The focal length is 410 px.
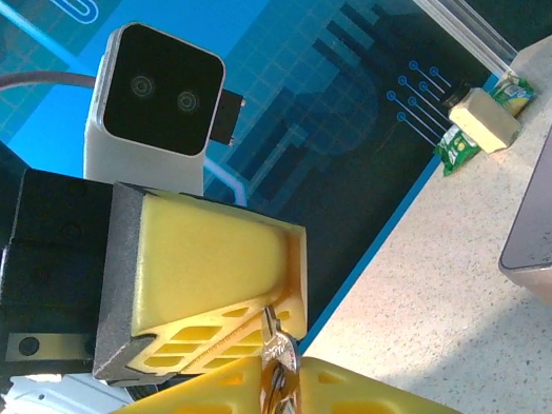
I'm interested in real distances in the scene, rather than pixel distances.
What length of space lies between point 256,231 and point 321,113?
2.292ft

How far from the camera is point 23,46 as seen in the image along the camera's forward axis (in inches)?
26.71

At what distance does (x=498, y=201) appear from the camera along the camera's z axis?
1.628ft

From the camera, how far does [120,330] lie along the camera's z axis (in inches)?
3.89

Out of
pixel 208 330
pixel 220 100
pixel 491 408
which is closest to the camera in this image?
pixel 208 330

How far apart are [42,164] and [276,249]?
71.9cm

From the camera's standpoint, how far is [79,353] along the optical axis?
137 mm

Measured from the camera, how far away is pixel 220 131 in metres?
0.177

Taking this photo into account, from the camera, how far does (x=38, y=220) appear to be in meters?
0.131

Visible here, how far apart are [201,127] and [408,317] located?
41.4 cm

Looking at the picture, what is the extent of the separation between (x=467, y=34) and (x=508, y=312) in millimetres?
603

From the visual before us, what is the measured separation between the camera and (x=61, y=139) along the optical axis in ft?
2.279

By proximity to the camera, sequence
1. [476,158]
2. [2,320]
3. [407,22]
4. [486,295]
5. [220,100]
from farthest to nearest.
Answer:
[407,22], [476,158], [486,295], [220,100], [2,320]

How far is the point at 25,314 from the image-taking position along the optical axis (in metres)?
0.130

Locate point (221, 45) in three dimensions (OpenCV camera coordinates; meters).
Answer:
(-0.095, -0.282, 0.733)

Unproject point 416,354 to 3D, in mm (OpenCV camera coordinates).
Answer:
(151, 158, 435)

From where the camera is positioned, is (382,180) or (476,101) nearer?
(476,101)

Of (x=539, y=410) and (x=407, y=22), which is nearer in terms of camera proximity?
(x=539, y=410)

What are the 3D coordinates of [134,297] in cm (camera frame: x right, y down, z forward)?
(-3.3, 2.1, 9.4)

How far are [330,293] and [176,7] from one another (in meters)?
0.576

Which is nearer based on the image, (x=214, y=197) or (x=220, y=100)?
(x=220, y=100)

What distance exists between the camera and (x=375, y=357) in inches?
19.54

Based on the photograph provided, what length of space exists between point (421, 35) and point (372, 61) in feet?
0.372
